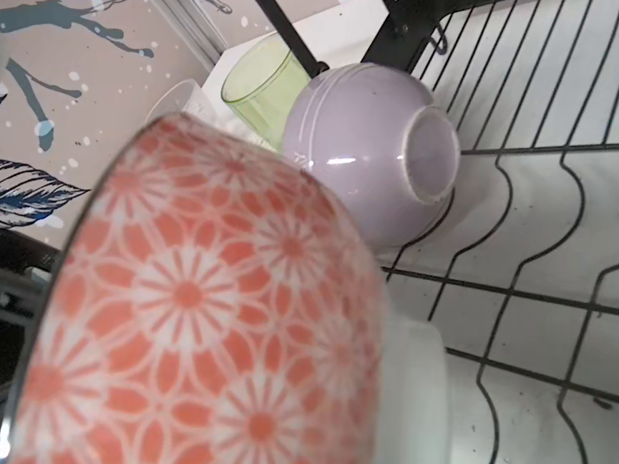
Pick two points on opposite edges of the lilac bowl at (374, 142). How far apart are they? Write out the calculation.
Physical size: about 10.2 cm
Edge pixels: (314, 78), (440, 211)
Size in pixels = sqrt((440 - 314)^2 + (211 - 78)^2) = 183 px
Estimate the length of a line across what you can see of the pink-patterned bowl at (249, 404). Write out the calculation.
Physical size: about 4.8 cm
Edge pixels: (22, 389), (375, 413)
Size in pixels = sqrt((375 - 22)^2 + (413 - 389)^2) = 354 px
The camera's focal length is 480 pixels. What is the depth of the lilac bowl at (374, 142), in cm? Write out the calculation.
Distance = focal length * physical size / size in pixels = 480 * 10.2 / 183 = 26.8 cm
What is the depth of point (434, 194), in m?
0.267
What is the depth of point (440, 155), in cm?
26.9
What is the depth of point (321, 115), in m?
0.266
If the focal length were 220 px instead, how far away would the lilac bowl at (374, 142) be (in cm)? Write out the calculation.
Distance = focal length * physical size / size in pixels = 220 * 10.2 / 183 = 12.3 cm
